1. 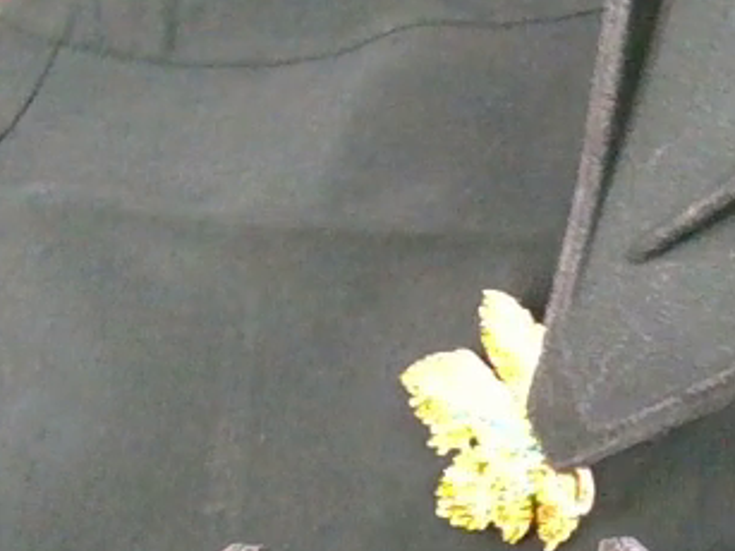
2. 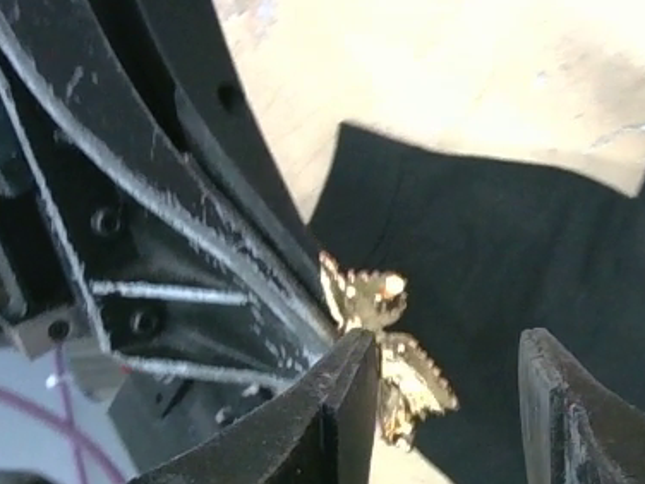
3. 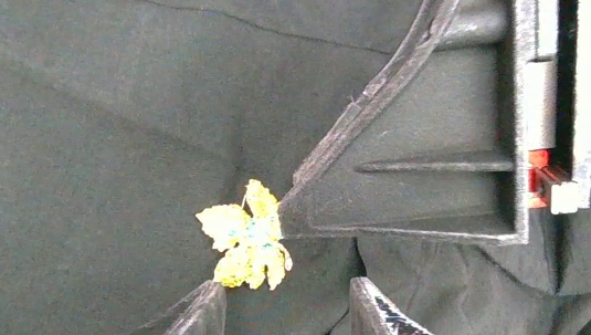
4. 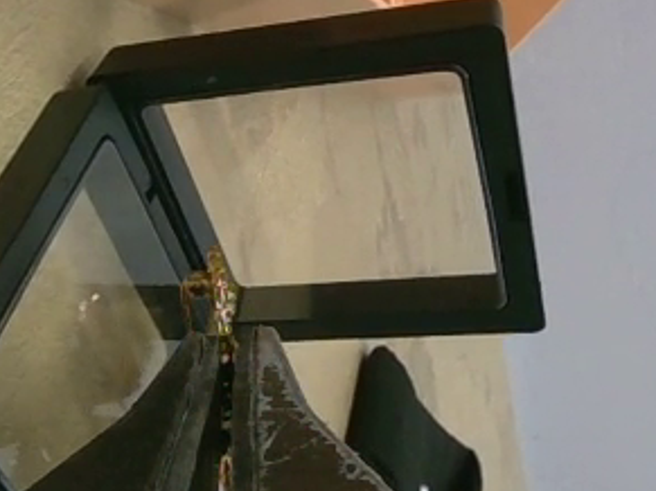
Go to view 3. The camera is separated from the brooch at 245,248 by seven inches.
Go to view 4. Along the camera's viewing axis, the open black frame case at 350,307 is eight inches out.
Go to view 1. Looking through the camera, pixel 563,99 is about eight inches away.
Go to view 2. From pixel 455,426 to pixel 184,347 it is six inches.
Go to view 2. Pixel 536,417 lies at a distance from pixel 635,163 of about eight inches.
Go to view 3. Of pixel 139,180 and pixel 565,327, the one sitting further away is pixel 565,327.
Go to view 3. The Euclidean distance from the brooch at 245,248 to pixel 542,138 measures four inches.
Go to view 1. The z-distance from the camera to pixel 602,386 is six inches.
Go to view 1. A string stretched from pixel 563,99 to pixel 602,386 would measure three inches.
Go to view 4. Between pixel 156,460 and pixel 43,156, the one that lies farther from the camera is pixel 43,156.
